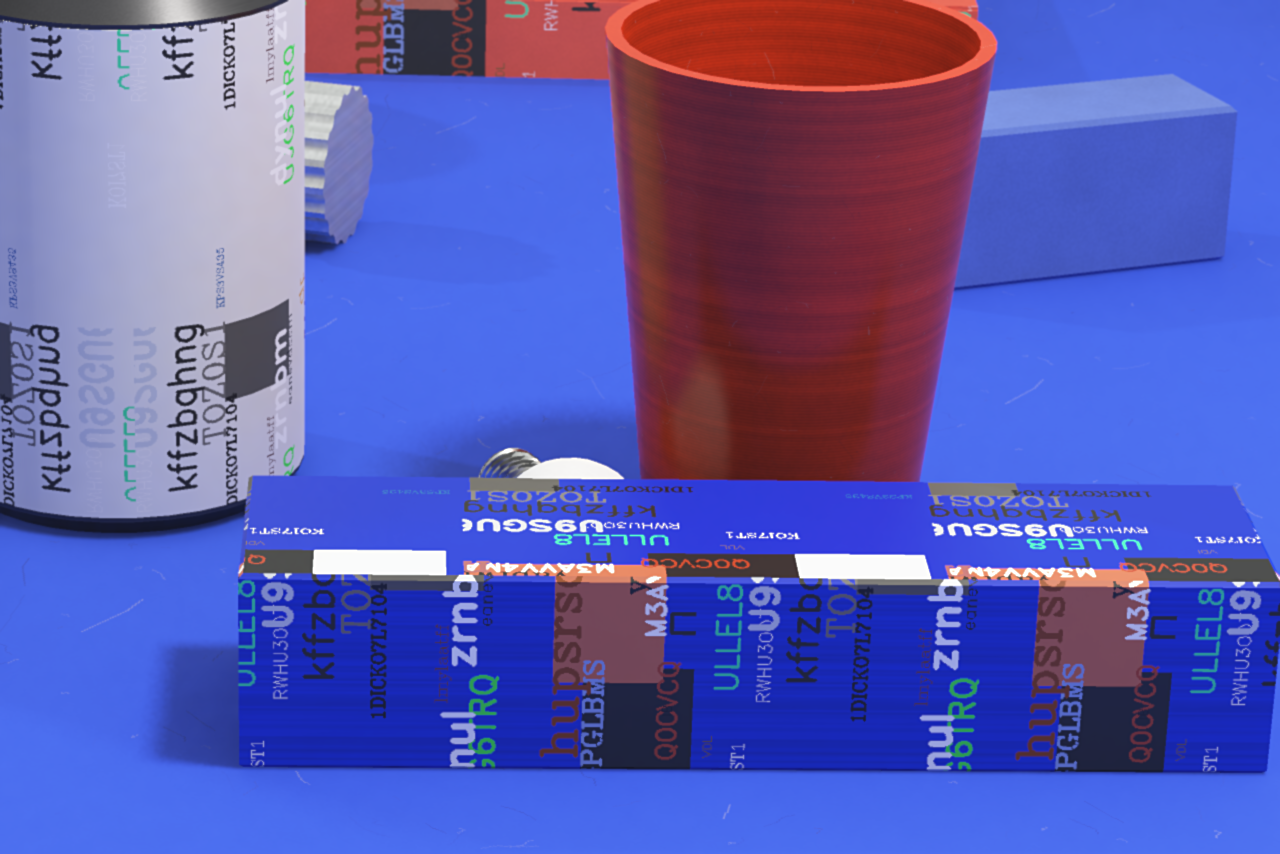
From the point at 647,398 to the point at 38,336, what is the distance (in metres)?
0.120

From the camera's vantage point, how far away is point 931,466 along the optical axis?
84.3 cm

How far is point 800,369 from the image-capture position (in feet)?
2.466

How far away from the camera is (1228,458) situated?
2.797 ft

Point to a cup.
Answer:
(791, 228)

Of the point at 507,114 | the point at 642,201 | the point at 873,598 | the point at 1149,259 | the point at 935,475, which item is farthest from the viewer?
the point at 507,114

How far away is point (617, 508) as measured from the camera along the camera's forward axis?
0.719m

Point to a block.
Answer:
[1097,181]

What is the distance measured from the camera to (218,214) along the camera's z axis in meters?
0.775

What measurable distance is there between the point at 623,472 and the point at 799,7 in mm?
108

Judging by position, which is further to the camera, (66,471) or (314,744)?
(66,471)

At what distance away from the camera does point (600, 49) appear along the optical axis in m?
1.097

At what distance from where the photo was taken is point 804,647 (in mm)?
697

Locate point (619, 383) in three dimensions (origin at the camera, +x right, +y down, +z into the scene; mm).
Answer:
(-5, -10, 882)

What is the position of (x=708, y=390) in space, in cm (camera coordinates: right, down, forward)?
(1.3, -0.7, 75.8)

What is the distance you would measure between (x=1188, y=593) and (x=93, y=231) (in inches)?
8.80

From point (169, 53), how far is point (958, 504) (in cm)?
17.3

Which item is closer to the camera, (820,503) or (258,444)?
(820,503)

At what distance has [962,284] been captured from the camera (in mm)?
946
